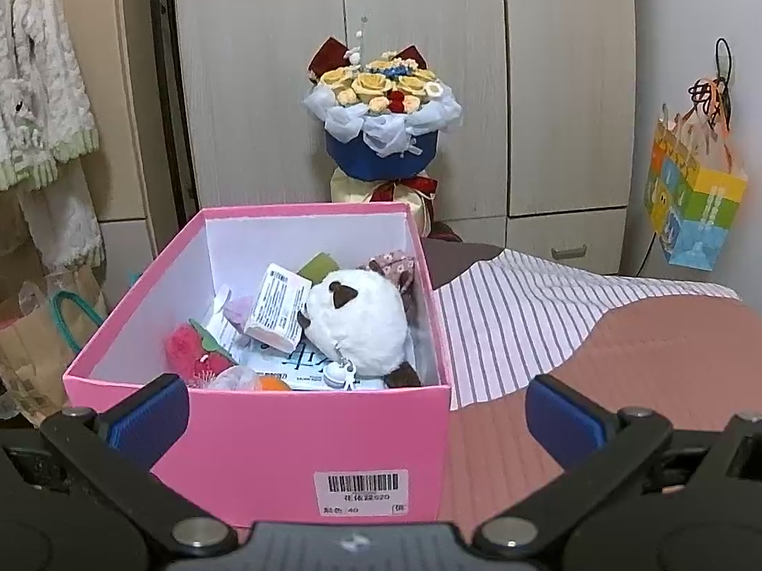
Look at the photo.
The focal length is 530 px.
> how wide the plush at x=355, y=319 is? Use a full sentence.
Side to side, the width of the plush at x=355, y=319 is about 7.4 centimeters.
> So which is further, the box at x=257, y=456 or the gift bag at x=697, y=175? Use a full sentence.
When the box at x=257, y=456 and the gift bag at x=697, y=175 are compared by camera distance, the farther is the gift bag.
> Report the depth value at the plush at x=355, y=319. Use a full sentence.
The distance between the lens and the plush at x=355, y=319 is 37.9 centimeters.
